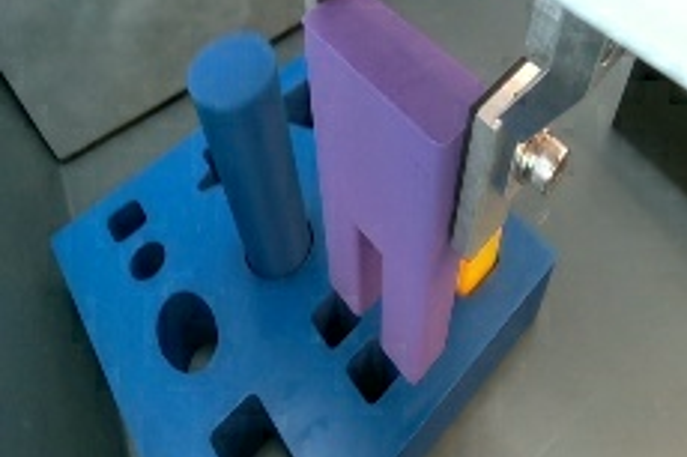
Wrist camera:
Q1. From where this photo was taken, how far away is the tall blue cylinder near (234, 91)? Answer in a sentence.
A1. From where the picture was taken, the tall blue cylinder near (234, 91) is about 0.205 m away.

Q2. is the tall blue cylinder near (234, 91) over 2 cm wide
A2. yep

